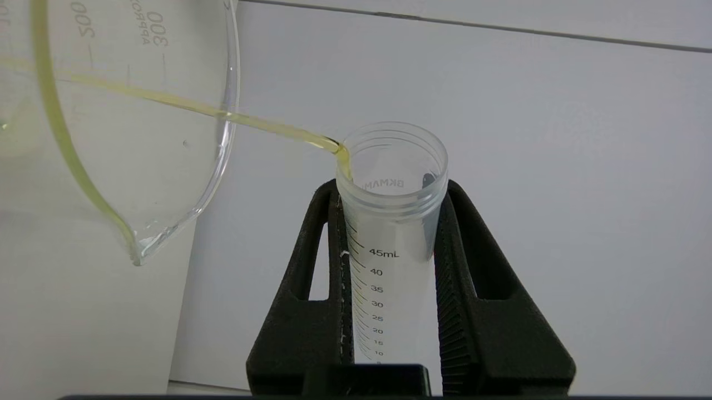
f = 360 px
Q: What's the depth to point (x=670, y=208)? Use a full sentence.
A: Looking through the camera, point (x=670, y=208) is about 14.3 inches away.
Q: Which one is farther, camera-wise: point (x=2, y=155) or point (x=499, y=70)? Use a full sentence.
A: Of the pair point (x=2, y=155) and point (x=499, y=70), the one farther out is point (x=499, y=70).
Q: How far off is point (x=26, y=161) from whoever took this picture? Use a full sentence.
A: The z-distance from the camera to point (x=26, y=161) is 6.3 inches.
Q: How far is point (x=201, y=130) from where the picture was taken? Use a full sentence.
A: From the lens, point (x=201, y=130) is about 13.0 inches away.
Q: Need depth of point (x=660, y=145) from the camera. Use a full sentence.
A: Along the camera's viewing axis, point (x=660, y=145) is 14.6 inches out.
